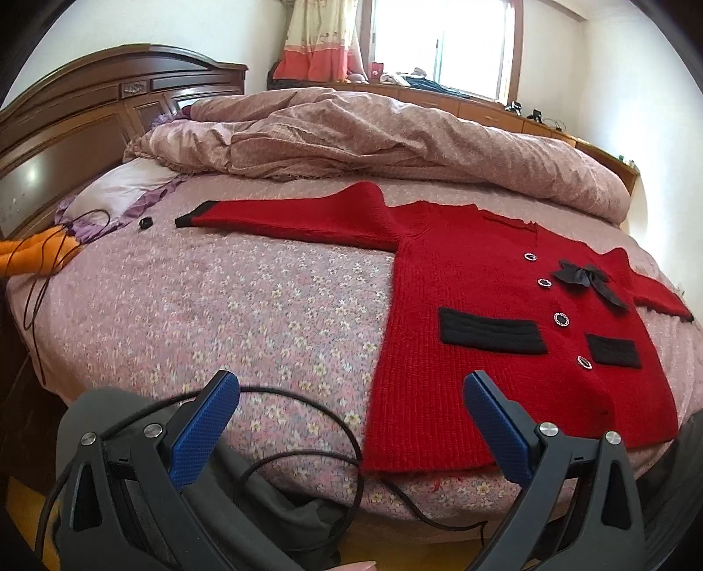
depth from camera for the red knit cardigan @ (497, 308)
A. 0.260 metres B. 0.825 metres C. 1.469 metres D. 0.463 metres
A
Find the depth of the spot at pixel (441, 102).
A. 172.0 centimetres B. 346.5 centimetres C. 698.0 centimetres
A
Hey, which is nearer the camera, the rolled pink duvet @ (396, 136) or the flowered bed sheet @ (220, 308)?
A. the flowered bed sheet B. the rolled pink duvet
A
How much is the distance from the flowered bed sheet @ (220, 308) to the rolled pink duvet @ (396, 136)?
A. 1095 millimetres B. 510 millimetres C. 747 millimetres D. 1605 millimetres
B
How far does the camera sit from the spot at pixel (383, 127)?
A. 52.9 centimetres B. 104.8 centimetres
A
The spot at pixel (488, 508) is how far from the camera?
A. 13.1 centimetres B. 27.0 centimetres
A
